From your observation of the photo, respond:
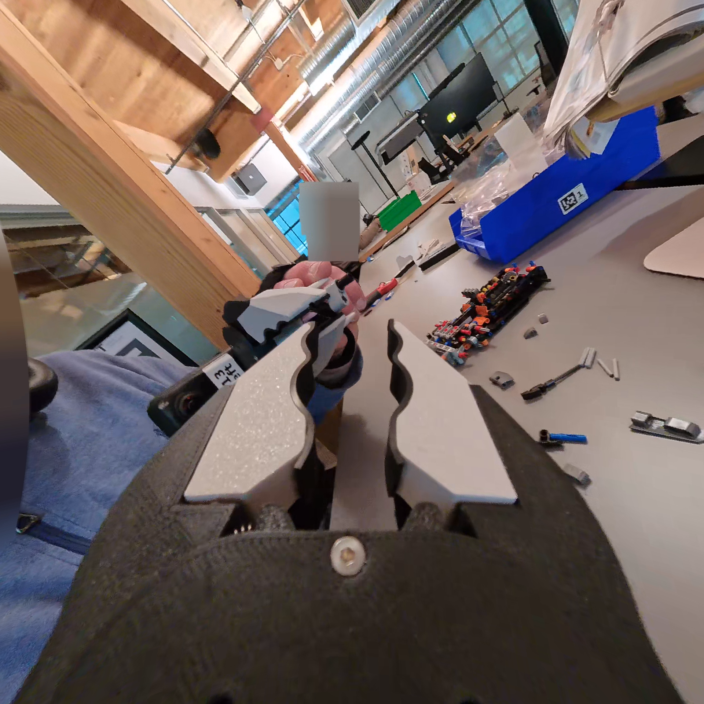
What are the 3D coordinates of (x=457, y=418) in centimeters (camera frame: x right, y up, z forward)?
(2.9, -1.8, 8.2)

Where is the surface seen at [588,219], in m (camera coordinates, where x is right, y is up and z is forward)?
(0.382, 0.213, 0.476)

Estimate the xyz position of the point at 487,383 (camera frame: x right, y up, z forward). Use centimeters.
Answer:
(16.2, -3.8, 35.5)

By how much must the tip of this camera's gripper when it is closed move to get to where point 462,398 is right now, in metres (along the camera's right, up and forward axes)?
(0.032, -0.029, -0.064)

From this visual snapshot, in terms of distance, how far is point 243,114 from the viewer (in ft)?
14.794

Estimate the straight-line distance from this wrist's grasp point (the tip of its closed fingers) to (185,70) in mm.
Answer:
4962

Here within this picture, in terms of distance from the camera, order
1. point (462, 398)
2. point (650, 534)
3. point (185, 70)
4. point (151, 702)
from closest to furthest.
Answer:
point (151, 702) < point (462, 398) < point (650, 534) < point (185, 70)

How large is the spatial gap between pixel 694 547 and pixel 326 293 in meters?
0.239

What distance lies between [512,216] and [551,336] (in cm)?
27.0

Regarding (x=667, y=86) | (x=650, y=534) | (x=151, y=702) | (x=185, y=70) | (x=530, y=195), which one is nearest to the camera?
(x=151, y=702)

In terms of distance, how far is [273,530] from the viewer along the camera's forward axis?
0.056 m

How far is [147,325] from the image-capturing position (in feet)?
2.736

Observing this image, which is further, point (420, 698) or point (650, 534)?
point (650, 534)

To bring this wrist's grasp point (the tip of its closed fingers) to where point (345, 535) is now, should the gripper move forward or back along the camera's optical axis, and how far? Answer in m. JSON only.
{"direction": "back", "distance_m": 0.100}

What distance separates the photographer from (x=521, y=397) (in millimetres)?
307

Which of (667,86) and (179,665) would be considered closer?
(179,665)

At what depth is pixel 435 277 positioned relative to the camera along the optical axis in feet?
2.526

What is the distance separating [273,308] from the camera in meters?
0.174

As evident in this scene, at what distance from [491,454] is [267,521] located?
0.173 feet

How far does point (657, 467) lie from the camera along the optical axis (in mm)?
194

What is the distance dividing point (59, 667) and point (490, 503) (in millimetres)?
74

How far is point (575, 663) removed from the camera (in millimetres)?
39

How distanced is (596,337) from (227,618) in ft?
1.229

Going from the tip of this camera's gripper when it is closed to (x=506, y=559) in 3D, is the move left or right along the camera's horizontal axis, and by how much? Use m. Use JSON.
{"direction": "right", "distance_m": 0.025}

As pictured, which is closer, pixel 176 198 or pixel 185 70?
pixel 176 198

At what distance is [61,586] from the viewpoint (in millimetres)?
216
